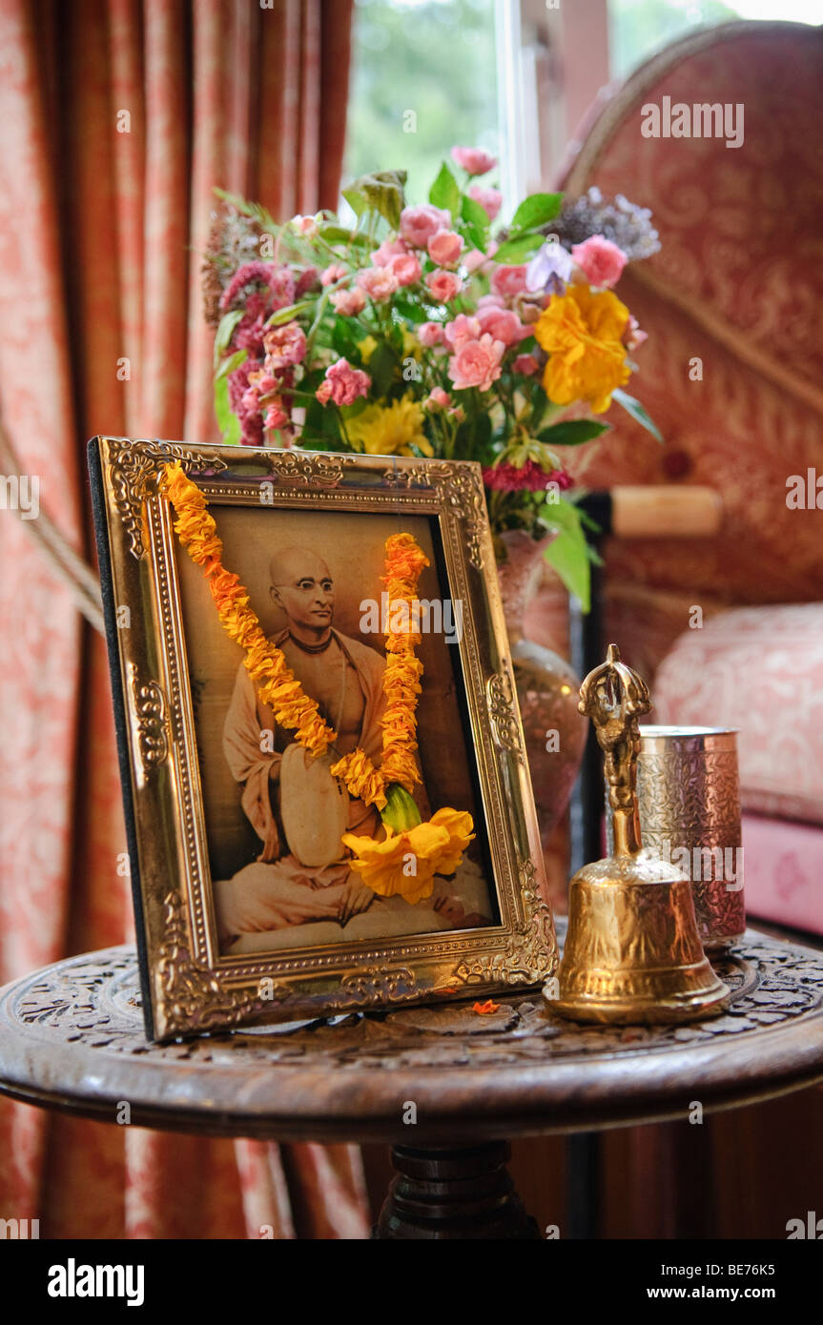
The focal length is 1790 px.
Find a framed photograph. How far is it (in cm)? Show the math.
Pixel: (312, 734)
Opposite edges: (243, 448), (375, 1005)
Apparent span = √((375 - 243)² + (1005 - 448)²) = 572 px
Actual span ≈ 24.9 cm
Distance = focal length · actual span / apparent span = 1790 · 24.9 / 572 = 77.9 cm
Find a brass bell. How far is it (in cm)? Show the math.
Pixel: (628, 893)
Opposite edges: (609, 644), (639, 1020)
Apparent span = √((639 - 609)² + (1020 - 644)²) = 377 px
Actual span ≈ 15.6 cm
Distance = focal length · actual span / apparent span = 1790 · 15.6 / 377 = 74.1 cm
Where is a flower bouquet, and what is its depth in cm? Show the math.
Pixel: (435, 334)
Opposite edges: (204, 286), (629, 374)
Apparent span = √((629 - 204)² + (374 - 286)²) = 434 px
Actual span ≈ 22.1 cm
Distance = focal length · actual span / apparent span = 1790 · 22.1 / 434 = 91.1 cm
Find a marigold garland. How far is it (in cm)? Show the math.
Pixel: (316, 731)
Opposite edges: (176, 461), (442, 870)
Apparent span = √((442 - 176)² + (870 - 461)²) = 488 px
Actual span ≈ 21.3 cm
Distance = focal length · actual span / apparent span = 1790 · 21.3 / 488 = 78.1 cm
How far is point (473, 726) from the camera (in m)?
0.820
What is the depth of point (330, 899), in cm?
76.3
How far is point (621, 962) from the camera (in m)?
0.735
